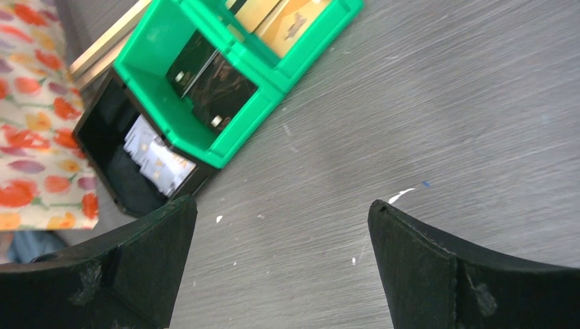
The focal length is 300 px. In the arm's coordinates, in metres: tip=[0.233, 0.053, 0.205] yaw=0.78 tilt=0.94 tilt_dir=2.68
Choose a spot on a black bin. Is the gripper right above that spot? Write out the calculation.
Black bin: at (113, 154)
Spot straight below the gripper: (355, 183)
Offset right in the image: about -0.334 m
Offset up in the image: about 0.038 m
Image right, in the arm's axes = (cos(yaw), sin(yaw)) = (cos(0.78), sin(0.78)) = (0.711, 0.703)
Image up, in the arm's axes = (-sin(yaw), cos(yaw)) = (-0.703, 0.711)
Move = offset right * image right + offset up * image up = -0.334 * (0.711, 0.703) + 0.038 * (-0.703, 0.711) = (-0.264, -0.208) m
Target = tip + move = (0.233, 0.053) + (-0.264, -0.208) = (-0.031, -0.155) m
Length of the move = sqrt((-0.264)^2 + (-0.208)^2) = 0.336 m
Lined up (within 0.02 m)? 0.336 >= 0.02, so no
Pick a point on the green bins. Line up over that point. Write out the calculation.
Green bins: at (206, 90)
Spot straight below the gripper: (355, 183)
Offset right in the image: about -0.187 m
Offset up in the image: about 0.119 m
Image right, in the arm's axes = (cos(yaw), sin(yaw)) = (cos(0.78), sin(0.78)) = (0.711, 0.703)
Image up, in the arm's axes = (-sin(yaw), cos(yaw)) = (-0.703, 0.711)
Move = offset right * image right + offset up * image up = -0.187 * (0.711, 0.703) + 0.119 * (-0.703, 0.711) = (-0.217, -0.047) m
Target = tip + move = (0.233, 0.053) + (-0.217, -0.047) = (0.016, 0.006) m
Length of the move = sqrt((-0.217)^2 + (-0.047)^2) = 0.222 m
Lined up before the move (within 0.02 m)? 0.222 >= 0.02, so no
